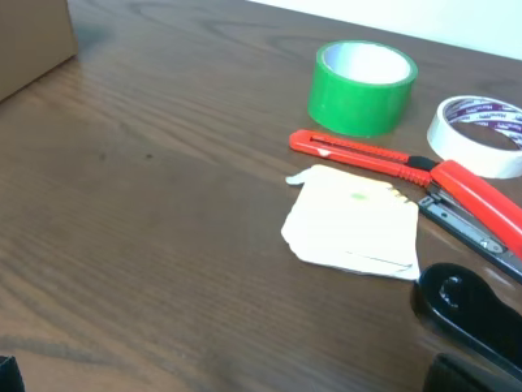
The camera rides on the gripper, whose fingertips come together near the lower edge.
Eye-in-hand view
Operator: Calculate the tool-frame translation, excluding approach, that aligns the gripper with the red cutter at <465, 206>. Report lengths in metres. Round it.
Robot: Right 0.16 m / down 0.03 m.
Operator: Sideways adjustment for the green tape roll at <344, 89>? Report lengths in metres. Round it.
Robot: Right 0.10 m.
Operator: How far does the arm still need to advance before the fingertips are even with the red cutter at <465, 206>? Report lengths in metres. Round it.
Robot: 0.19 m.
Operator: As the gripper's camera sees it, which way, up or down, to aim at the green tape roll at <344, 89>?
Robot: Up.
